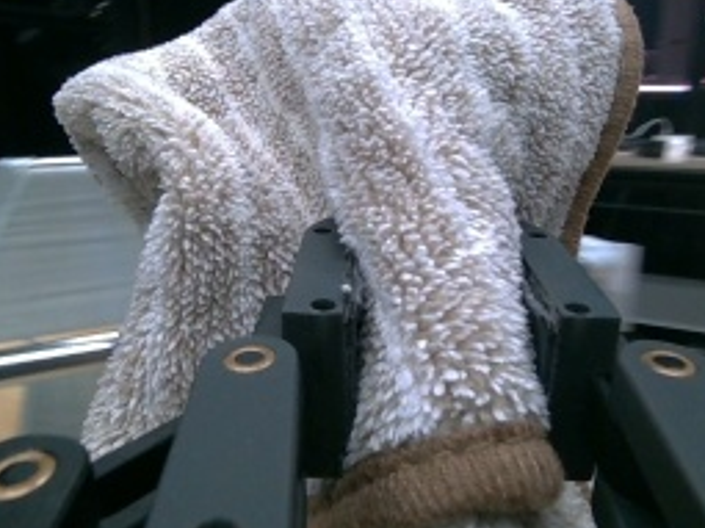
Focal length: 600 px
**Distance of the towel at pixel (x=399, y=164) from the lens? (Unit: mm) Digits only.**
93

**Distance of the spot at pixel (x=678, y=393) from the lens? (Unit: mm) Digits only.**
64

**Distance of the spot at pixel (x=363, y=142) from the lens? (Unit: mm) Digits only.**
96

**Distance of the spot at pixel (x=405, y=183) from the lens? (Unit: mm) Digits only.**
91

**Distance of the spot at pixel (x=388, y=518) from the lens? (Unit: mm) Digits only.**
71

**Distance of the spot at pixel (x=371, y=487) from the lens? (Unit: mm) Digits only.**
74

